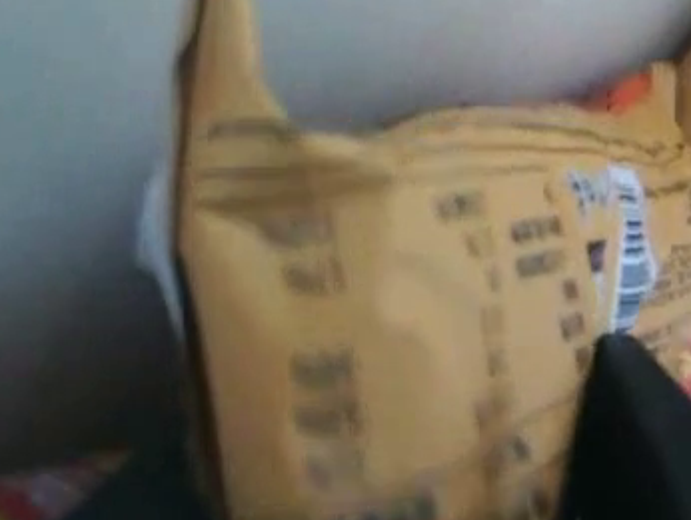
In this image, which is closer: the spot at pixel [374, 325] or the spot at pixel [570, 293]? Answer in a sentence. Depth-wise, of the spot at pixel [374, 325] and the spot at pixel [570, 293], the nearer is the spot at pixel [374, 325].
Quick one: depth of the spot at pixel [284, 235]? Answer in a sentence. The depth at the spot at pixel [284, 235] is 7.5 centimetres.
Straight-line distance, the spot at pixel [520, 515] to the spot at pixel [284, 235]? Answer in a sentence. Measured point to point, the spot at pixel [520, 515] and the spot at pixel [284, 235] are 3.5 centimetres apart.
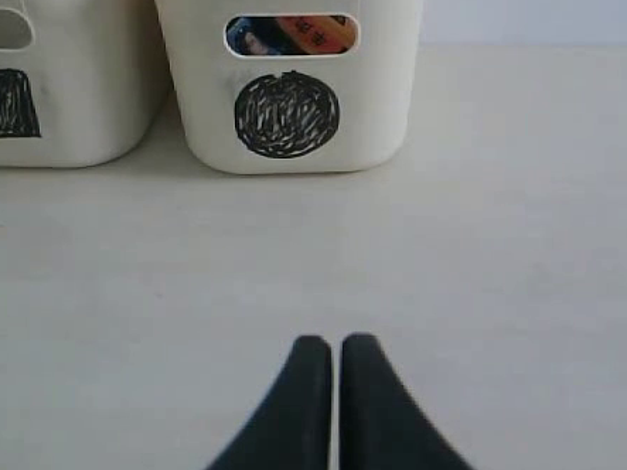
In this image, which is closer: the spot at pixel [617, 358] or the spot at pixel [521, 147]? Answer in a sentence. Depth-wise, of the spot at pixel [617, 358] and the spot at pixel [521, 147], the nearer is the spot at pixel [617, 358].
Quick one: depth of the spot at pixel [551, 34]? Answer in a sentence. The depth at the spot at pixel [551, 34] is 64.6 centimetres.
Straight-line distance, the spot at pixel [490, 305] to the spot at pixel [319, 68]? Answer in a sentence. Measured point to point, the spot at pixel [490, 305] and the spot at pixel [319, 68] are 17.5 centimetres apart.
